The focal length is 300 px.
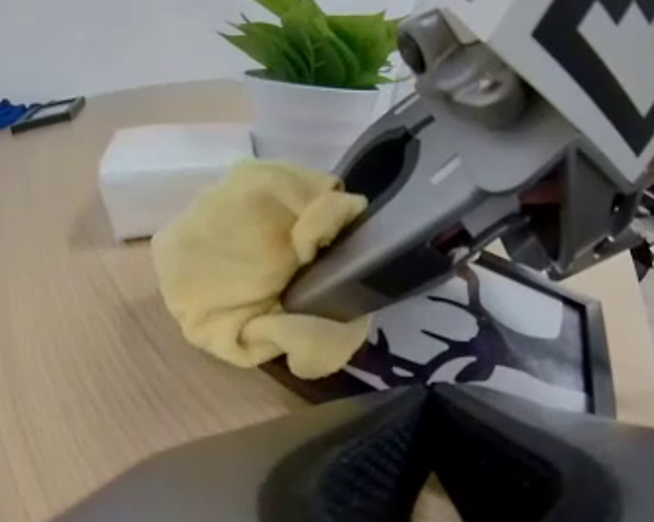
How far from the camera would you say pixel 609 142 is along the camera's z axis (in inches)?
2.32

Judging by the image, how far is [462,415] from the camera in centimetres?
6.9

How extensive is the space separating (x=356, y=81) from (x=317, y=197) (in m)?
0.129

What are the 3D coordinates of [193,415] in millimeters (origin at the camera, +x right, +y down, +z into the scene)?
(-56, 61, 115)

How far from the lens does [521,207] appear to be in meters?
0.100

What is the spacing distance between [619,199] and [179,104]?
0.635m

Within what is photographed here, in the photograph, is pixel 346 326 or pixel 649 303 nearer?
pixel 346 326

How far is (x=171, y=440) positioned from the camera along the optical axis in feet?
0.349

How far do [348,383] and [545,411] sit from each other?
7.9cm

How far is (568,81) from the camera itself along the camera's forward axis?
52 mm

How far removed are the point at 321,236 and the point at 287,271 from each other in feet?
0.077

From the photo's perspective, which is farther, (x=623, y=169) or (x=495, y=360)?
(x=495, y=360)

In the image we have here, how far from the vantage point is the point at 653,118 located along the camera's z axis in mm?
51

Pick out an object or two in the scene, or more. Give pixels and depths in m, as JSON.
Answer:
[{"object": "crumpled yellow cloth", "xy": [248, 265], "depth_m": 0.137}, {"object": "white box", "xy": [169, 169], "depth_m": 0.175}, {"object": "potted green plant", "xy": [307, 48], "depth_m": 0.186}]

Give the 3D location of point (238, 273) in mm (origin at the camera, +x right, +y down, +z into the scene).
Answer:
(-40, 6, 138)

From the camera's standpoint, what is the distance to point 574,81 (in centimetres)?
5.1

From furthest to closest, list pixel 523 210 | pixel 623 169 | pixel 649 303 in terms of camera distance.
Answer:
pixel 649 303 > pixel 523 210 > pixel 623 169

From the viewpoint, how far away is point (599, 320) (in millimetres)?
137
